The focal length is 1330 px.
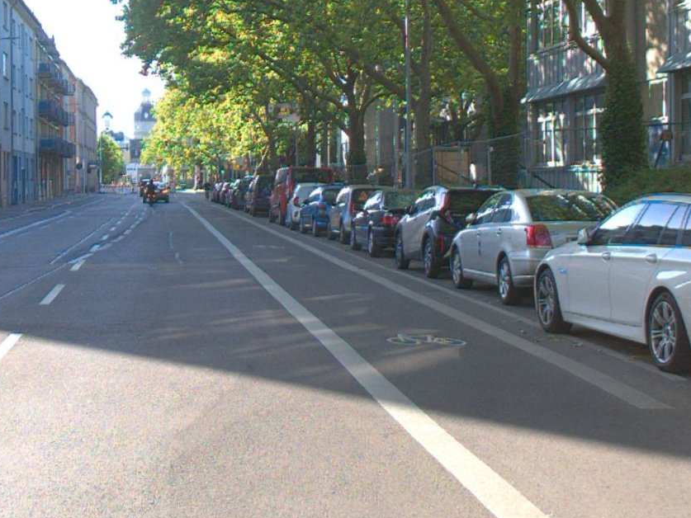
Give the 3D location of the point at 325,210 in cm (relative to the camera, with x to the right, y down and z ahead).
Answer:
(-57, -132, 3827)

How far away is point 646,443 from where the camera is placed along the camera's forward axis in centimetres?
859

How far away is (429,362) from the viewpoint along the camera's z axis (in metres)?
12.0

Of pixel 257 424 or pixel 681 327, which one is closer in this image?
pixel 257 424

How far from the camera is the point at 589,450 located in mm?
8257

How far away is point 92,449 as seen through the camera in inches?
311

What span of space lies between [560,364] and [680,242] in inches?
55.8

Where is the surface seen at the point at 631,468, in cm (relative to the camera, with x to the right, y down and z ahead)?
(160, 113, 786)

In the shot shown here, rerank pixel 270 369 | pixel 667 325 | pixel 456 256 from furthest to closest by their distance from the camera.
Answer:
1. pixel 456 256
2. pixel 667 325
3. pixel 270 369

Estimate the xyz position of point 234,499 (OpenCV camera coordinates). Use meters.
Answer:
(-0.56, 1.15, 6.74)

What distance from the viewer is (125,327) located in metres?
14.1

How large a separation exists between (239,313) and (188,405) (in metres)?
6.20

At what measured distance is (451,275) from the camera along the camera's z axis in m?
22.6

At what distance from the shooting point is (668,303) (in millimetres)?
11789

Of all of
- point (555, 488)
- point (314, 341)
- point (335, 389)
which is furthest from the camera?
point (314, 341)

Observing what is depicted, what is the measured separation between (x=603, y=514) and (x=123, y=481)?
243cm

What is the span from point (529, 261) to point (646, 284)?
4838mm

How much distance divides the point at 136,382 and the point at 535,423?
3173 mm

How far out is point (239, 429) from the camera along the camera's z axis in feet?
28.3

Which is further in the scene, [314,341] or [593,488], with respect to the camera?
[314,341]

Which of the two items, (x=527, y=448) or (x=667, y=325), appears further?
(x=667, y=325)

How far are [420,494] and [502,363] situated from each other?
503 cm

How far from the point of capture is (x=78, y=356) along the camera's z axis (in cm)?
1178
